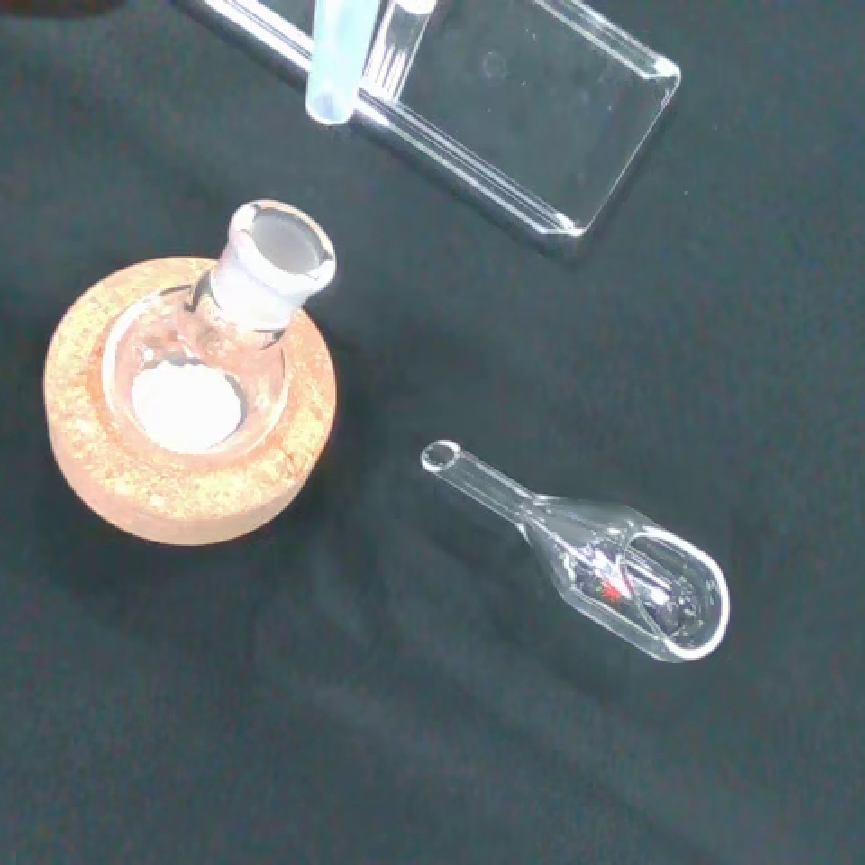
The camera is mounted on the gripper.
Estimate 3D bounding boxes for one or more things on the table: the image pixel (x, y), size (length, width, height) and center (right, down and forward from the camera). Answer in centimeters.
1. clear glass funnel: [658, 591], [10.6, 3.4, 1.5], [4.5, 3.4, 34.7] cm

